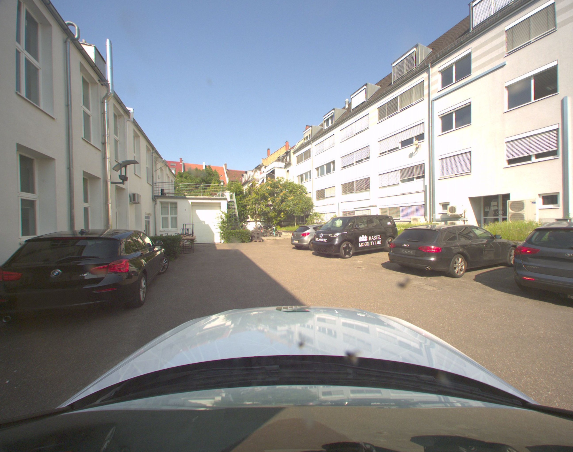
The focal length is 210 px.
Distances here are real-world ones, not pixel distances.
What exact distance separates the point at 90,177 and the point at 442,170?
19926 millimetres

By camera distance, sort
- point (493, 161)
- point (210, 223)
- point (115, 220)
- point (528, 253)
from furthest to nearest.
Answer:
point (210, 223), point (493, 161), point (115, 220), point (528, 253)

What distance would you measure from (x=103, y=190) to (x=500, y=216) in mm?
21773

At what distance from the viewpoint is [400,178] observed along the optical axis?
58.8ft

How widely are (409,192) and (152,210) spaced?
20.7 meters

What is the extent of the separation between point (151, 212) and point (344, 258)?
15.4 m

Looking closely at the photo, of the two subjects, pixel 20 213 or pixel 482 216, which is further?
pixel 482 216

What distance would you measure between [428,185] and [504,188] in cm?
421

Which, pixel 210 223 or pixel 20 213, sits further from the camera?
pixel 210 223

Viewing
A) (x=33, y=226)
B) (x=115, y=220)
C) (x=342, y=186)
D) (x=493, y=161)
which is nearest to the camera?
(x=33, y=226)

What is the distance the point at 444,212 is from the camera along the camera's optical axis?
1494cm

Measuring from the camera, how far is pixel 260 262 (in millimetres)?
8589

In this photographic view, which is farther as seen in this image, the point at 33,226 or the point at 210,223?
the point at 210,223

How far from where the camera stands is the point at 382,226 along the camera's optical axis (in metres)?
10.6

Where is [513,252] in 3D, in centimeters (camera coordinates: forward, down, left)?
(445, 57, -462)

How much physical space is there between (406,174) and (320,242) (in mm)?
12448

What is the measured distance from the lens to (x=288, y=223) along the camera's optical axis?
33478 mm

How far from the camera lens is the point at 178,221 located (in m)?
17.9

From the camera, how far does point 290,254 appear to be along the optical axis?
10551mm

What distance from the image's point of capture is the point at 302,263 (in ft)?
27.1

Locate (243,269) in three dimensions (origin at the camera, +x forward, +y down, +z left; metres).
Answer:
(7.16, 1.47, 1.58)

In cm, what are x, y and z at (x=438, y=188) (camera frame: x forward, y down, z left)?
(1518, -257, -1044)

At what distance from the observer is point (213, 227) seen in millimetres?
19612
